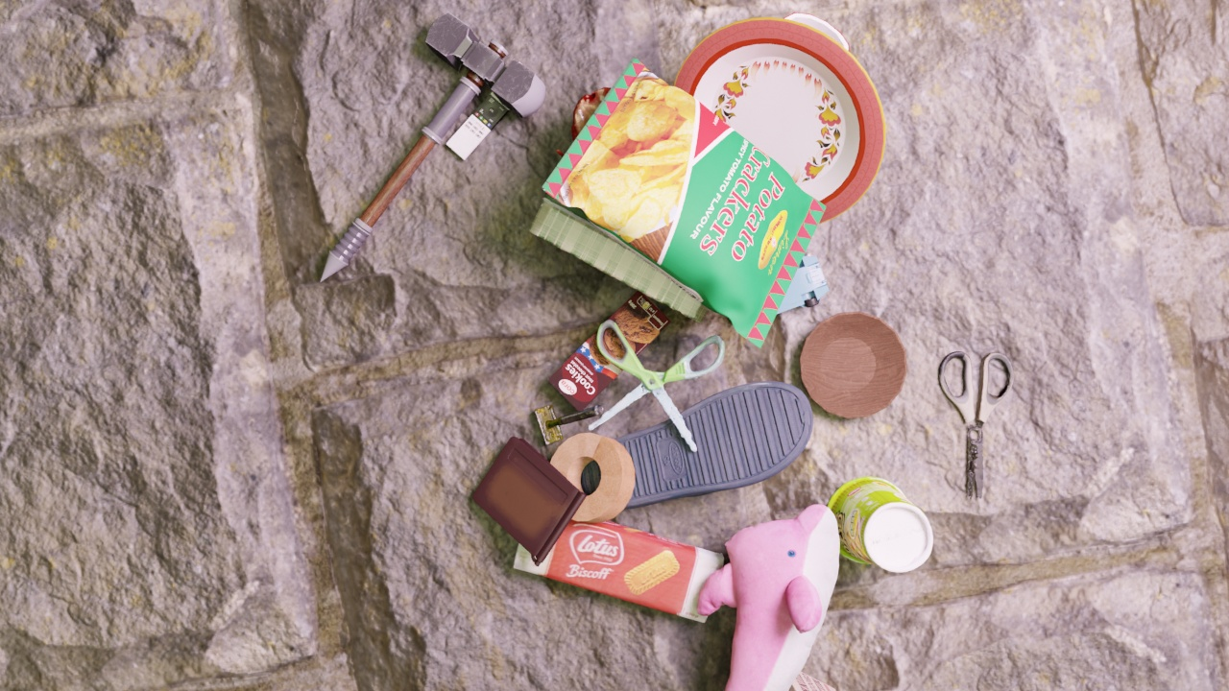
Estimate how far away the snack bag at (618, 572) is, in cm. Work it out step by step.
Endpoints: (513, 561), (706, 617)
True size ≈ 22.0 cm
Size in pixels = √((706 − 513)² + (617 − 561)²) = 201 px
Focal length ≈ 880 px
Distance from the camera = focal length × true size ÷ size in pixels = 880 × 22.0 ÷ 201 = 96.3 cm
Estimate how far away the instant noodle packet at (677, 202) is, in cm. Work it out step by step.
Endpoints: (569, 145), (798, 268)
True size ≈ 25.2 cm
Size in pixels = √((798 − 569)² + (268 − 145)²) = 260 px
Distance from the camera = focal length × true size ÷ size in pixels = 880 × 25.2 ÷ 260 = 85.3 cm
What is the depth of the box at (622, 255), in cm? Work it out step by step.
Endpoints: (536, 213), (703, 307)
True size ≈ 20.4 cm
Size in pixels = √((703 − 536)² + (307 − 213)²) = 192 px
Distance from the camera = focal length × true size ÷ size in pixels = 880 × 20.4 ÷ 192 = 93.5 cm
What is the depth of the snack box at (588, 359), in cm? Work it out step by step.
Endpoints: (563, 397), (656, 304)
True size ≈ 14.6 cm
Size in pixels = √((656 − 563)² + (397 − 304)²) = 132 px
Distance from the camera = focal length × true size ÷ size in pixels = 880 × 14.6 ÷ 132 = 97.3 cm
